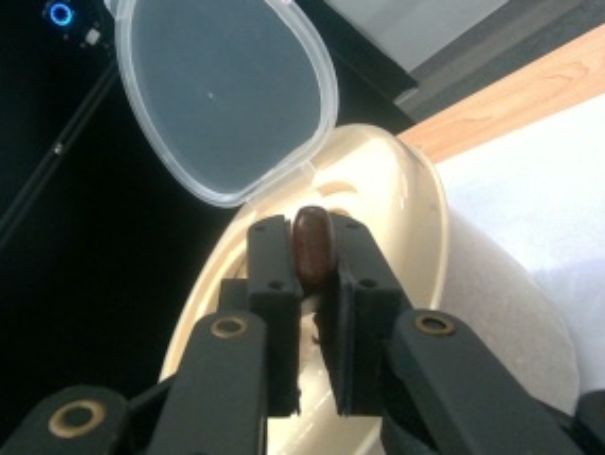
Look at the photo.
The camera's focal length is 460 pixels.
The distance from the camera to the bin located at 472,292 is 19 centimeters.
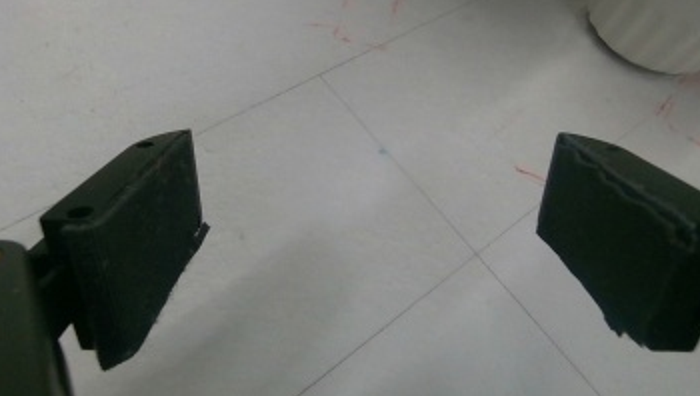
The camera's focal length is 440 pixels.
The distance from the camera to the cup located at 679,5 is 17 centimeters.
